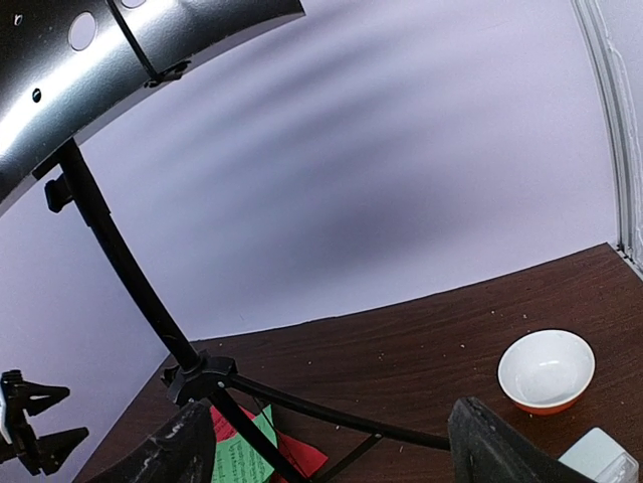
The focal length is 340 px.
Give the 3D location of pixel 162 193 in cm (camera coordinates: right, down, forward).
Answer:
(-37.7, -10.4, 72.1)

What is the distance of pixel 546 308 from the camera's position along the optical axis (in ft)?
1.502

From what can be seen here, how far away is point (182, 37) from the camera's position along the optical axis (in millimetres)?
132

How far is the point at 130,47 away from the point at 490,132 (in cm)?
52.4

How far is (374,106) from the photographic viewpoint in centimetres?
53.3

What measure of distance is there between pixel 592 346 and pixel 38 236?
3.697 ft

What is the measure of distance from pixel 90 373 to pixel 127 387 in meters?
0.116

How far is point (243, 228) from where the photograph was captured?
69.8 centimetres

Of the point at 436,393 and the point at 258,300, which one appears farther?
the point at 258,300

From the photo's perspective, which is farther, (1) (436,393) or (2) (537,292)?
(2) (537,292)

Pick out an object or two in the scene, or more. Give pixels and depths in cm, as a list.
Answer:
- small orange-and-white bowl (546, 370): 34.4 cm

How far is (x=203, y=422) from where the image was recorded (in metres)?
0.085

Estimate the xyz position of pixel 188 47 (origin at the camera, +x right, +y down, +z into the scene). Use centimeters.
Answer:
(-6.4, -8.9, 13.4)

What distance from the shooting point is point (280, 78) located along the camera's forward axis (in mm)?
551

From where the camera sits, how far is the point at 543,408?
276 millimetres

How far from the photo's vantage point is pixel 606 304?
392mm

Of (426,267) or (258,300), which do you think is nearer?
(426,267)

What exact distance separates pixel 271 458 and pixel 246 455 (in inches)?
6.90
